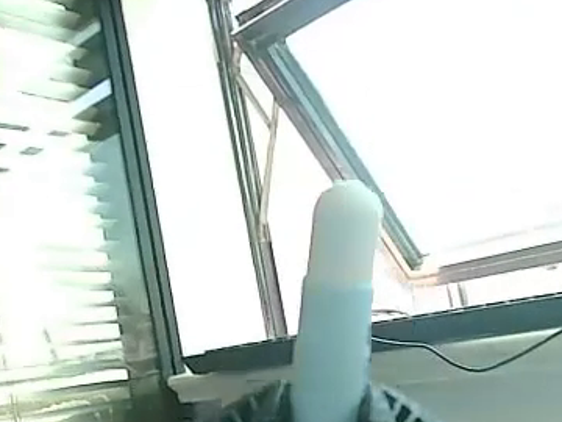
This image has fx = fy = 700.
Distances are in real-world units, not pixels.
Query: How far do you reckon pixel (487,372) is from pixel (392,200)? A rough figure will do.
Result: 0.64 metres
Query: Determine the distance from pixel (77,360) to pixel (383,400). A rough figure will do.
Result: 0.73 metres
Query: is pixel (487,372) closer than 0.6 metres to the camera
Result: yes
Query: Can you tell how far pixel (244,214) is from the camera? A rough figure will do.
Result: 0.96 metres
Query: Which would the camera see as farther away: pixel (392,200) or pixel (553,330)?
Result: pixel (392,200)
